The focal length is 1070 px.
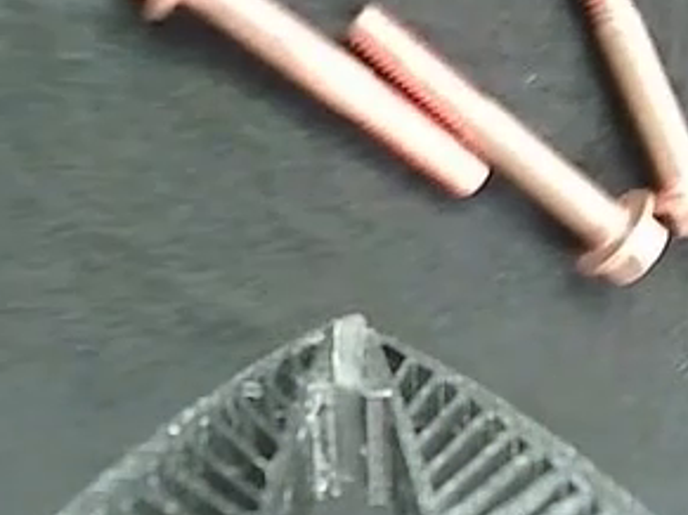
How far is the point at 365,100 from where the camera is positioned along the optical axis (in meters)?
0.179

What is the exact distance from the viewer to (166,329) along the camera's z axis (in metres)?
0.186

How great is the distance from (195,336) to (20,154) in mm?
41

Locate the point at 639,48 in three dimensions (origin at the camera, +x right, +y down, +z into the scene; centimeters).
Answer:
(5.3, -3.7, 18.6)

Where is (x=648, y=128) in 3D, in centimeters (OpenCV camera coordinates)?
(5.5, -2.3, 19.0)

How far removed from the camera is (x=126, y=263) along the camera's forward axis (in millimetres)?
183

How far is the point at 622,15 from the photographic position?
0.185 metres

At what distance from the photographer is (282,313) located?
189 mm

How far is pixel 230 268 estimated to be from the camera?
0.610 ft

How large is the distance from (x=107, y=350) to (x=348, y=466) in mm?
76

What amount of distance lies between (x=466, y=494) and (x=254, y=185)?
92mm

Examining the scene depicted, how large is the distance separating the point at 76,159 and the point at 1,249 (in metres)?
0.019

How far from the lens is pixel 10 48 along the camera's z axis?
17.3 cm

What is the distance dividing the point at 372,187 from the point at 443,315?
0.027 metres

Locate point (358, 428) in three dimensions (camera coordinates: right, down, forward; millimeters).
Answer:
(2, 19, 121)

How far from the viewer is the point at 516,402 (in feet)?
0.661

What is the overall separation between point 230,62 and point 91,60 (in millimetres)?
22

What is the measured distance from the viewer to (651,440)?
0.208m
